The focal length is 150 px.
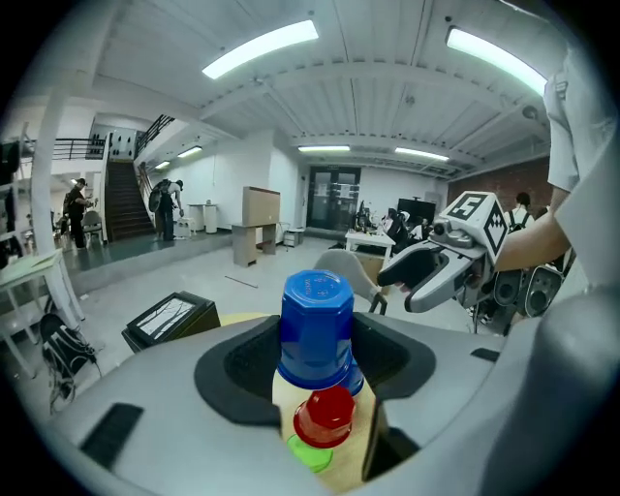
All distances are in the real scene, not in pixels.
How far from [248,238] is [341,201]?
3615 millimetres

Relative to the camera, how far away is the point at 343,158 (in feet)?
14.158

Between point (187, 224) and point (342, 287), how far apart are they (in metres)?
4.357

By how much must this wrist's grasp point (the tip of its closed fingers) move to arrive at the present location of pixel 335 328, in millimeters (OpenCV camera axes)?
(6, -5, -33)

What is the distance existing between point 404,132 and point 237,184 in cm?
395.5

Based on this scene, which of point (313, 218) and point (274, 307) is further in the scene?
point (313, 218)

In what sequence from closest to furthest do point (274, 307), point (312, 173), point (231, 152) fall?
point (274, 307)
point (231, 152)
point (312, 173)

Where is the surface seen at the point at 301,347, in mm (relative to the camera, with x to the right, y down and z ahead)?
(-6, 63, 79)

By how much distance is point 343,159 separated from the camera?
4322 mm

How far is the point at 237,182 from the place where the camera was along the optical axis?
3145 millimetres

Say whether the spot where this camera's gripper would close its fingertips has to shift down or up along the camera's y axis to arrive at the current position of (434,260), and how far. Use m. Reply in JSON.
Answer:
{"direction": "up", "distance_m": 0.031}

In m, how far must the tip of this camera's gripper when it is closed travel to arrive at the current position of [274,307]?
1.604

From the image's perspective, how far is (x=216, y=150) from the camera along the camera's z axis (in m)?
3.084

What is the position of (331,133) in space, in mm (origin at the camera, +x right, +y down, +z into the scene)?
(471, -2689, 2993)

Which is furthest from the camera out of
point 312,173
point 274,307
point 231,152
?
point 312,173

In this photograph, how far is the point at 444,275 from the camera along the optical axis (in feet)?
0.431

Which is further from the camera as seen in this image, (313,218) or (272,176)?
(313,218)

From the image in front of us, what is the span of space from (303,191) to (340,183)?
130.4cm

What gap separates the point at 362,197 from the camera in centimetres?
471.9

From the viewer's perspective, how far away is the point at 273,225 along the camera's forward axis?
3.015 meters

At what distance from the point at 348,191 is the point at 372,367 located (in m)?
5.227

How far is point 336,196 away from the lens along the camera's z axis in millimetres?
4898

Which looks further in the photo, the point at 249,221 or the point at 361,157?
the point at 361,157

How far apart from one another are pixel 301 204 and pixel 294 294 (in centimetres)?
515.5

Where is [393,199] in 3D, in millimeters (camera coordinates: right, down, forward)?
(2764, -1565, 4469)

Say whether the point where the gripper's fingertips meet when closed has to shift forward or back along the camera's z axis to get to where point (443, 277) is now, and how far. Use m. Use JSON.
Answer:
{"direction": "forward", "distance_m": 0.020}

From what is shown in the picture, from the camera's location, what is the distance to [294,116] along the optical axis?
2.366 metres
